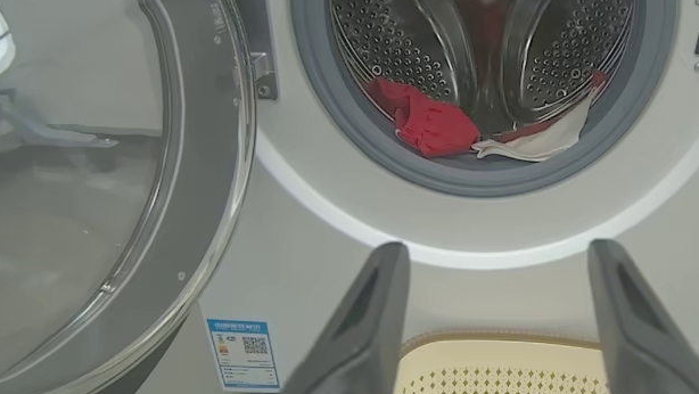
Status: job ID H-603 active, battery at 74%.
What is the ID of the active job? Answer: The active job's ID is H-603.
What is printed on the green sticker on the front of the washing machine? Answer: The sticker is blue and white rather than green, and it has a QR code and small print on it.
How far would I have to move to get from the spot at pixel [515, 66] to the clothes seen at [437, 126] in a straight line? Reply in plain English. Answer: Close to 10.9 inches.
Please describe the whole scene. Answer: A front-loading washing machine stands with its round door swung open to the left, and red and whitish fabric lies at the bottom of the metal drum. Two grey gripper fingers reach in from the bottom of the view, with the top of a pale yellow perforated basket between them.
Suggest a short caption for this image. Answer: Gripper facing an open washing machine
